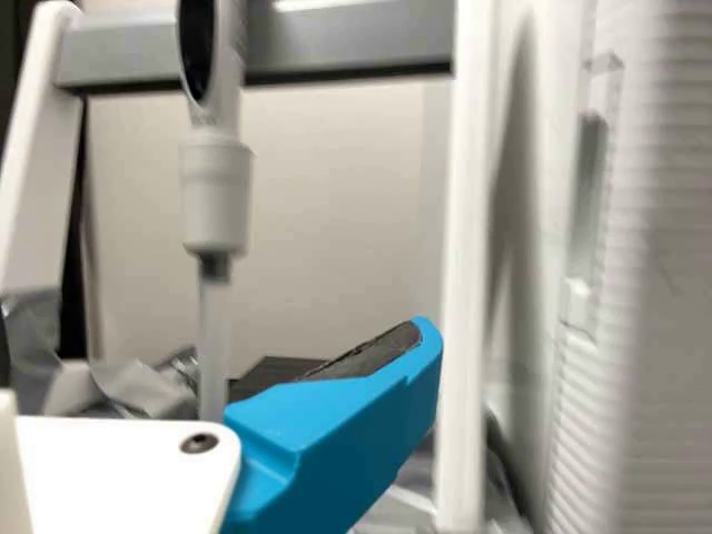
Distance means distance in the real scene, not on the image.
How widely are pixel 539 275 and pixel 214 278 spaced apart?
164 millimetres

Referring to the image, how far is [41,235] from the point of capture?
0.309 m

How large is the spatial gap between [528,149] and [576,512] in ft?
0.568

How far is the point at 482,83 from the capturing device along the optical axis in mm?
240

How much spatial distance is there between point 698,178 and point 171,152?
3.004ft

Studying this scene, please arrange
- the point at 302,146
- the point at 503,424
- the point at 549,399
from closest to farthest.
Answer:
the point at 549,399, the point at 503,424, the point at 302,146

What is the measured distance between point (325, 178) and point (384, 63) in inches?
23.54

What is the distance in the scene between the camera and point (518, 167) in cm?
26.8

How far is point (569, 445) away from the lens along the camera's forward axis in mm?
217

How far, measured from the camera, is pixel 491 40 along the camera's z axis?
0.243 m

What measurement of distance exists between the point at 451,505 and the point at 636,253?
129 mm

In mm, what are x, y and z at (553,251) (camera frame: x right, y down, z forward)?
(93, -7, 230)

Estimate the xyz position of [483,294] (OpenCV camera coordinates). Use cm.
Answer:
(5.9, 1.2, 22.4)

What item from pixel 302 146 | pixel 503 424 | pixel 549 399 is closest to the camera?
pixel 549 399

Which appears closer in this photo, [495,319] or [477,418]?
[477,418]

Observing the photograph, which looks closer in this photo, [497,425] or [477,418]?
[477,418]

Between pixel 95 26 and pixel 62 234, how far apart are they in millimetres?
134

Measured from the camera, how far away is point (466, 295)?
8.83 inches

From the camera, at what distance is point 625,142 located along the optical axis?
0.590ft

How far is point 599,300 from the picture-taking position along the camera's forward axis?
0.636 feet

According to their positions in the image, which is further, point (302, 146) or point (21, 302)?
point (302, 146)

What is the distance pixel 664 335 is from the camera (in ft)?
0.585

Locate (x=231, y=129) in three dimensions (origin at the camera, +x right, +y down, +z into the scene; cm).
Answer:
(-6.4, -7.2, 25.3)
